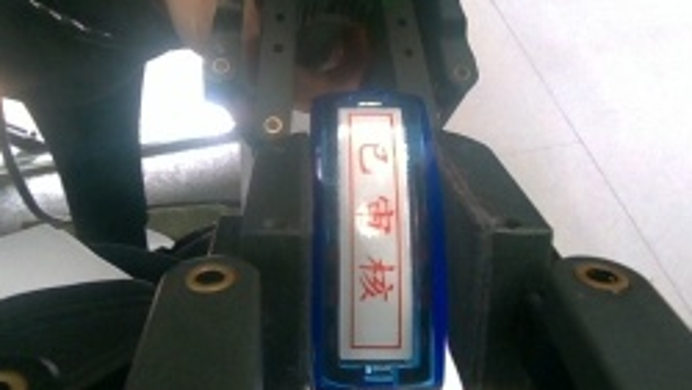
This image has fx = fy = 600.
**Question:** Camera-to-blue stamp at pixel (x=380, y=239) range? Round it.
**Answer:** 9 cm

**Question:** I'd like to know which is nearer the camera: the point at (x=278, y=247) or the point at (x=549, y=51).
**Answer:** the point at (x=278, y=247)

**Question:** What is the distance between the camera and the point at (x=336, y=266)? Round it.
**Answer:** 9 cm

